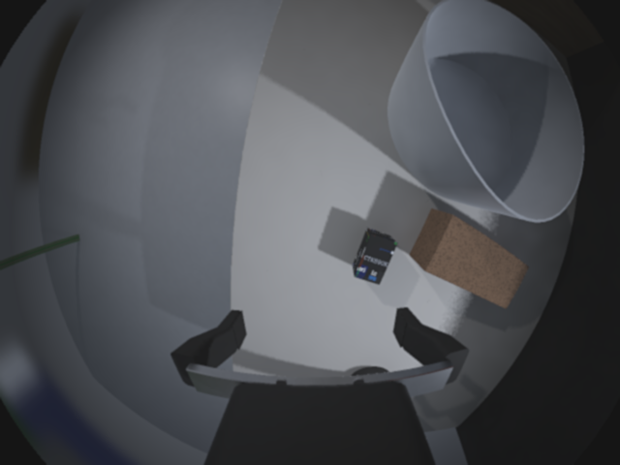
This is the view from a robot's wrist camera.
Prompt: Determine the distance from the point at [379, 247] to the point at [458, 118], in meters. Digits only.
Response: 0.236

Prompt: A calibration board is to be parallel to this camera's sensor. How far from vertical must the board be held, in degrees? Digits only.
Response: 76

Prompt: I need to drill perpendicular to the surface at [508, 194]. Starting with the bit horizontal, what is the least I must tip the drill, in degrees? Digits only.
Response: 2

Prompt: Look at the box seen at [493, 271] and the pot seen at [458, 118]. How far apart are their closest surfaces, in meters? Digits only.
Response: 0.019

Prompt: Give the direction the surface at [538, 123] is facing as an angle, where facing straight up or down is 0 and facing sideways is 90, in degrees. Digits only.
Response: 89

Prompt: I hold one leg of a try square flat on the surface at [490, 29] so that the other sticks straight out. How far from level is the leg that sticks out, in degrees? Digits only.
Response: 0

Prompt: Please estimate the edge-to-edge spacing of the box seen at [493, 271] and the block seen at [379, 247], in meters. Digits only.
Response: 0.040

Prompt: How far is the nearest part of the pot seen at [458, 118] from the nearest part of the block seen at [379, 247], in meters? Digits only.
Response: 0.087

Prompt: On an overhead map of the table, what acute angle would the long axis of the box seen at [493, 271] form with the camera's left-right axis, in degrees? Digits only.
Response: 22

